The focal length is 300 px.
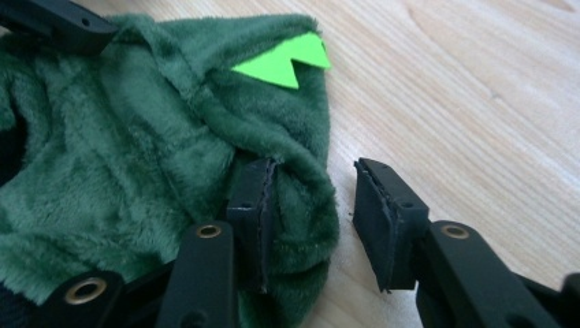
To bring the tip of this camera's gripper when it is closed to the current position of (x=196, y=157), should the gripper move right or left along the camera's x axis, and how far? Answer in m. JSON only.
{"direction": "left", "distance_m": 0.042}

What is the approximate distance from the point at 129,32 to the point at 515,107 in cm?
16.9

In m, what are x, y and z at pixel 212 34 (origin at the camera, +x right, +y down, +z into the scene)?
(-0.032, -0.055, 0.126)

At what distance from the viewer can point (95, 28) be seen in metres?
0.114

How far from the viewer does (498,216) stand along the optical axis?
109 mm

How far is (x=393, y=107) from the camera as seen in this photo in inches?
4.93

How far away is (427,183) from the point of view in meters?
0.114

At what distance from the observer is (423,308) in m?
0.069

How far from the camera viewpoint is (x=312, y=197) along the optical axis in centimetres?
8.9

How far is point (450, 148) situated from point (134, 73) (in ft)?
0.447

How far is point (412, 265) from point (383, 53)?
0.321ft

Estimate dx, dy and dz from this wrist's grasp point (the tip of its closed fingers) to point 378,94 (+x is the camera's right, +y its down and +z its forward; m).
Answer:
(0.029, -0.038, 0.015)

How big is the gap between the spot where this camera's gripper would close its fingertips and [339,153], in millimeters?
19

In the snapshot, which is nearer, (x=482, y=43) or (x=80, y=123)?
(x=80, y=123)

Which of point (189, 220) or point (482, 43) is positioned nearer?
point (189, 220)

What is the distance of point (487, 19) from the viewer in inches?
5.43

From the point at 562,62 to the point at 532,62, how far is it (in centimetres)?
1.2

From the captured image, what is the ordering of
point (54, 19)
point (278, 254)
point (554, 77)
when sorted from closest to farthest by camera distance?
point (278, 254), point (54, 19), point (554, 77)

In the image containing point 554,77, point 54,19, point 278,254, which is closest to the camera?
point 278,254

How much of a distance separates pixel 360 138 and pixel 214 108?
2.32 inches

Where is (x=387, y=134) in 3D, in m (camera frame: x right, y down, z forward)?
(0.041, -0.012, 0.121)

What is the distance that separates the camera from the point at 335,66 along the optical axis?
13.3cm

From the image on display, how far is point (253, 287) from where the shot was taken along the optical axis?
7.3 cm

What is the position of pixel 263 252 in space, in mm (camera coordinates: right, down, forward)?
(-6, 21, 72)

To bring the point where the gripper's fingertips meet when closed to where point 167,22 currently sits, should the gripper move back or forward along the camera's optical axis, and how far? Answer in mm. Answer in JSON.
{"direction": "forward", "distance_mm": 20}

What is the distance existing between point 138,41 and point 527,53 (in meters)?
0.174

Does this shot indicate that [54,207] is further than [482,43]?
No
